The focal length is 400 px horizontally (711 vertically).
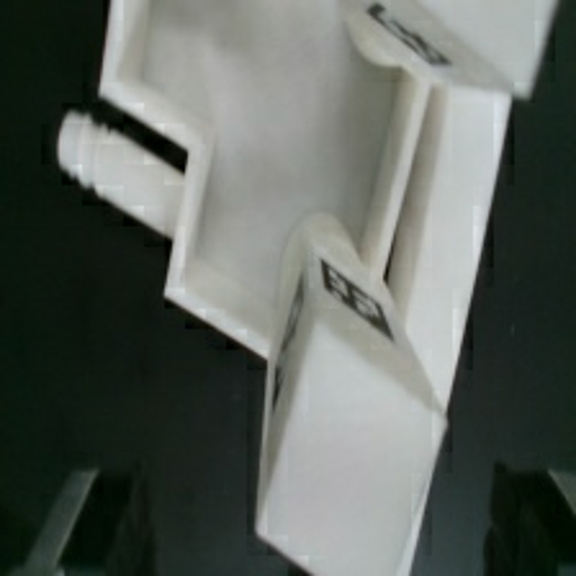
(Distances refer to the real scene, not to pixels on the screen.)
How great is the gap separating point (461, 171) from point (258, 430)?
0.335ft

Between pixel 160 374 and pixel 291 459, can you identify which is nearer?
pixel 291 459

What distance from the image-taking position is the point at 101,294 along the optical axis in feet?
0.56

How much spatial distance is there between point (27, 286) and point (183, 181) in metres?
0.08

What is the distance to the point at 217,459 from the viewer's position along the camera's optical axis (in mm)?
182

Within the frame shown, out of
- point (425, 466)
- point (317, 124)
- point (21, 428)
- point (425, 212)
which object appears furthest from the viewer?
point (21, 428)

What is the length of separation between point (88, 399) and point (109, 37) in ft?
0.30

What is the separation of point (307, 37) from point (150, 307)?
3.53 inches

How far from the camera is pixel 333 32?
15.5cm

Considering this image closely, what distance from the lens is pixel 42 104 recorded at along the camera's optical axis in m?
0.16

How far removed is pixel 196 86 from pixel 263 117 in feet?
0.09

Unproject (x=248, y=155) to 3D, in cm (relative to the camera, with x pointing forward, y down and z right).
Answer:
(16.1, -2.9, -1.7)

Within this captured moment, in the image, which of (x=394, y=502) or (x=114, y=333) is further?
(x=114, y=333)

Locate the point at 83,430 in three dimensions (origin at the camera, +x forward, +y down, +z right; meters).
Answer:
(0.181, 0.037, -0.092)

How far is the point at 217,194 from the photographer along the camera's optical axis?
16.3 centimetres

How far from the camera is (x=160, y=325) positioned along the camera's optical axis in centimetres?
17.3

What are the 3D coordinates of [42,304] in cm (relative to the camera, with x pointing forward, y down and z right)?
(17.2, 0.5, -10.5)

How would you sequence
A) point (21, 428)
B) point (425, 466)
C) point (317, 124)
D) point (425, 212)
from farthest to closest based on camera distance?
1. point (21, 428)
2. point (317, 124)
3. point (425, 212)
4. point (425, 466)

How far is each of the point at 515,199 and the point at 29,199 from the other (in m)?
0.20

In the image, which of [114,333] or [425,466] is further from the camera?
[114,333]

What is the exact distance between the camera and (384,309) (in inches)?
4.77

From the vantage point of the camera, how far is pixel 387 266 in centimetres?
15.0

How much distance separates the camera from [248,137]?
160mm
